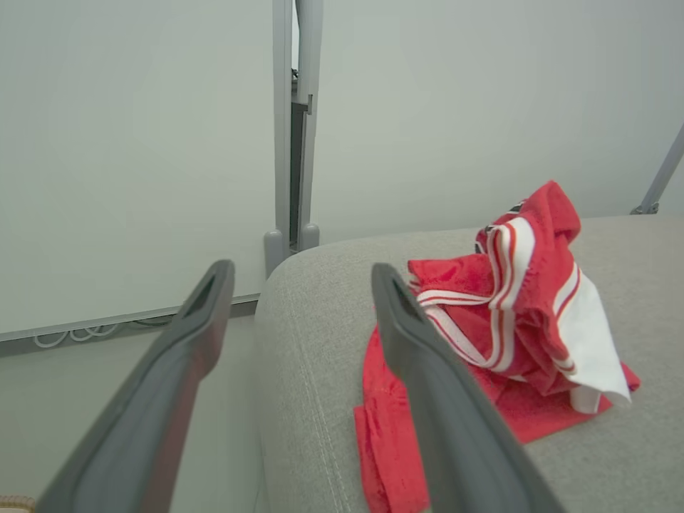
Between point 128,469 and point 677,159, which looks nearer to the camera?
point 128,469

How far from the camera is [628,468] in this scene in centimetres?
22.8

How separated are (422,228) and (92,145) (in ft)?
2.262

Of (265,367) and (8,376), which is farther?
(8,376)

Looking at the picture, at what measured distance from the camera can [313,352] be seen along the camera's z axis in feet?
1.047

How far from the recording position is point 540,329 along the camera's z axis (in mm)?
217

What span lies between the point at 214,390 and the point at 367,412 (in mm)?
505

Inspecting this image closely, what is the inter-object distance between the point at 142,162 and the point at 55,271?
0.270 metres

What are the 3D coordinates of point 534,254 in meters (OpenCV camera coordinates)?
(0.113, -0.002, 0.216)

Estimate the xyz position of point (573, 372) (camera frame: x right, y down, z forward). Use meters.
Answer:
(0.139, 0.070, 0.220)

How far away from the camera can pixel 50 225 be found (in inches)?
21.00

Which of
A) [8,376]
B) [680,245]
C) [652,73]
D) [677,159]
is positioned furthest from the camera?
[677,159]

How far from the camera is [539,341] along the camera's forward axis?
22.5 centimetres

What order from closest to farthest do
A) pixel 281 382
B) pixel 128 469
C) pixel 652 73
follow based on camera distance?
1. pixel 128 469
2. pixel 281 382
3. pixel 652 73

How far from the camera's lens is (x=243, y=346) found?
746 millimetres

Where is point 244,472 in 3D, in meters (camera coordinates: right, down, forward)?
(-0.153, 0.341, 0.530)

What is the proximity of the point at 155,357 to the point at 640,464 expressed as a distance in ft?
0.994

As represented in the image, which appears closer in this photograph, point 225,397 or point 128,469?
point 128,469

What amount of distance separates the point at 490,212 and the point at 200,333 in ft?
3.057

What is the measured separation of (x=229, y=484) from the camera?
1.683 feet

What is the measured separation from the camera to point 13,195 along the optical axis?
489mm

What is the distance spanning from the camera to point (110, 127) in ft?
1.631

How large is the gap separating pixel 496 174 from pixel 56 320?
100.1 centimetres
